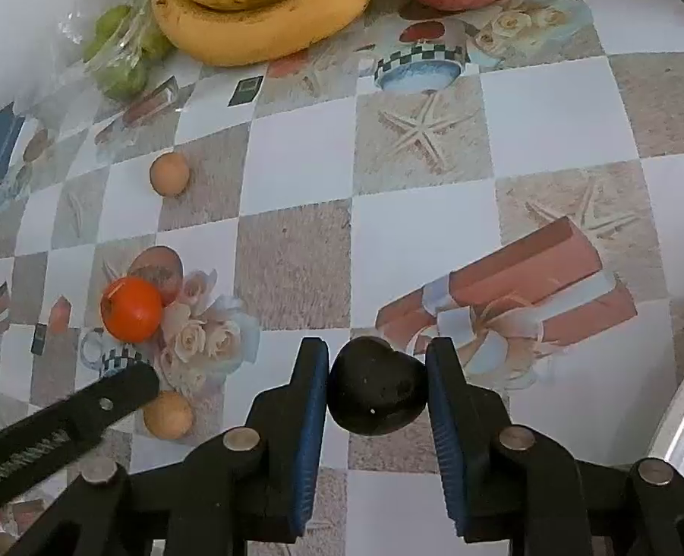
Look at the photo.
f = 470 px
The surface at (458, 324) and the surface at (284, 133): distance, in centimeters?
14.4
Which is the far one, the surface at (245, 285) or the surface at (458, 324)?
surface at (245, 285)
Give me the difference in range between the surface at (284, 133) and the surface at (464, 192), the first being farther. Measure in centimeters.
5.4
Guess how far the surface at (240, 169) is from the lens. Measure in centimeters.
25.6
Depth-wise, how much farther is the surface at (102, 55) than the surface at (190, 299), in centimeters?
5.1
